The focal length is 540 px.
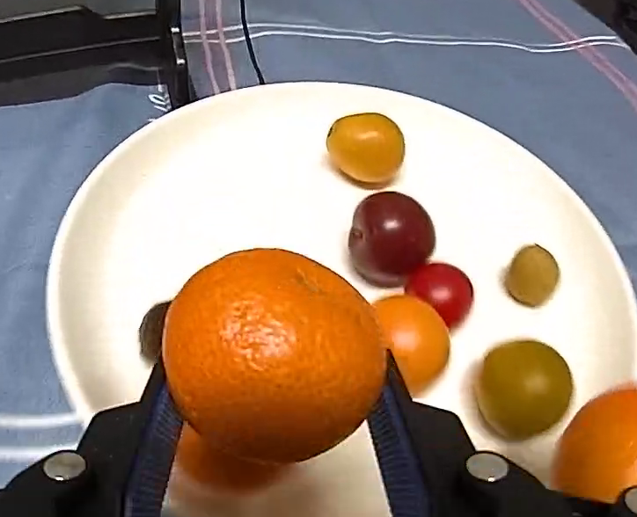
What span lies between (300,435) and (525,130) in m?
0.33

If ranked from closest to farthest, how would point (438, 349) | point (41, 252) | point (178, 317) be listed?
point (178, 317), point (438, 349), point (41, 252)

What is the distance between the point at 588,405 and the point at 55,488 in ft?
0.38

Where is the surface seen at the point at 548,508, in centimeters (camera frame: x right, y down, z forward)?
(3.5, 3.8, 7.0)

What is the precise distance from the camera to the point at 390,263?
0.751 feet

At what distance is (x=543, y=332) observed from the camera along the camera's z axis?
0.782 feet

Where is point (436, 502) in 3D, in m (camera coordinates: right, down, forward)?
(0.018, 0.037, 0.075)

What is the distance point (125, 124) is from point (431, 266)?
0.675 feet

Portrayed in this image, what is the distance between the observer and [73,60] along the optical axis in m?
0.30

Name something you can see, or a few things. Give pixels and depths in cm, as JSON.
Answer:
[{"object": "plate", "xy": [194, 199], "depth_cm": 26.0}]

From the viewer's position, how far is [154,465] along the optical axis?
0.09 m

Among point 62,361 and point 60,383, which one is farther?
point 60,383

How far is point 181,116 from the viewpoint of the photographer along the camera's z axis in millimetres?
265

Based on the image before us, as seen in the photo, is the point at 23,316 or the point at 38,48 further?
the point at 38,48

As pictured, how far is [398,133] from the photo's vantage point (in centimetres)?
27.5

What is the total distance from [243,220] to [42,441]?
0.456ft

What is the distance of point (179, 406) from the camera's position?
0.10m

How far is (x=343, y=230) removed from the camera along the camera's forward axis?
26.6cm
